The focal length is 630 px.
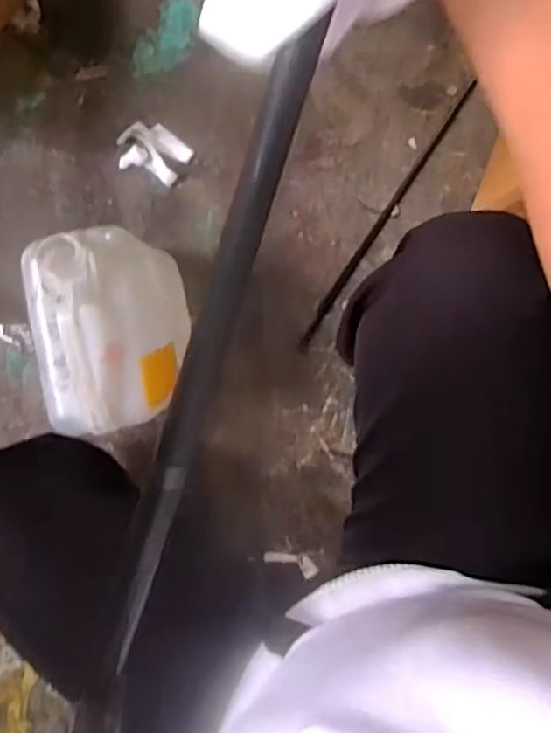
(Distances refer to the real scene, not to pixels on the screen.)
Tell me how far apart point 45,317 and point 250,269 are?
0.30 metres

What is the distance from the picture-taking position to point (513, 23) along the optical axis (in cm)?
18.3

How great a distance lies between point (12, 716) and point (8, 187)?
68.8cm

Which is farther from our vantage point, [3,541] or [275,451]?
[275,451]

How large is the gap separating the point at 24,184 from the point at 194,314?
0.921 ft

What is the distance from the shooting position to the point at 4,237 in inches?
31.72

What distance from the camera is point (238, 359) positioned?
80.6 cm

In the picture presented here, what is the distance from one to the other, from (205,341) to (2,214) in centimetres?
31.2

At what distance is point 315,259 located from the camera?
0.81m

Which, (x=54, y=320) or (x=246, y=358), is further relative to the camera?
(x=246, y=358)

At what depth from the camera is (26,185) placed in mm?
801

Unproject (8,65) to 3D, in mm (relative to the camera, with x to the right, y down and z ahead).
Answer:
(-351, -394, 787)

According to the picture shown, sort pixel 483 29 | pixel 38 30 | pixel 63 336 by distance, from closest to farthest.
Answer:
pixel 483 29
pixel 63 336
pixel 38 30

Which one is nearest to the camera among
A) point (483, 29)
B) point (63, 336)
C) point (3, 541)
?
point (483, 29)

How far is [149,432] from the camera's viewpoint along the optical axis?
835 mm

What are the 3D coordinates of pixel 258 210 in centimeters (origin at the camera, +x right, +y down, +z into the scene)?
(-2.2, -20.0, 79.2)

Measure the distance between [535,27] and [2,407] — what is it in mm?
802

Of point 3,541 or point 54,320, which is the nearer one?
point 54,320

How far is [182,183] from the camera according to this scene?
2.641ft

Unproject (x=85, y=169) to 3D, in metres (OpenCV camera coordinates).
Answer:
(-0.250, -0.259, 0.801)

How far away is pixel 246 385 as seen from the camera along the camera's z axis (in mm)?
804

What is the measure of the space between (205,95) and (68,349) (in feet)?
1.37

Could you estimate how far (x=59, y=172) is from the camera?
0.80 meters
